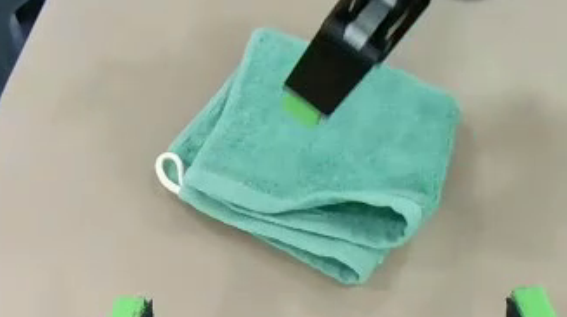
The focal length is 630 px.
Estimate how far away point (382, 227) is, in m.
0.425
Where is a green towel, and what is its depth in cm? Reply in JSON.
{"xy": [337, 193], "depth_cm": 43.4}
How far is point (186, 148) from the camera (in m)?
0.469
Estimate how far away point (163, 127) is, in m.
0.481
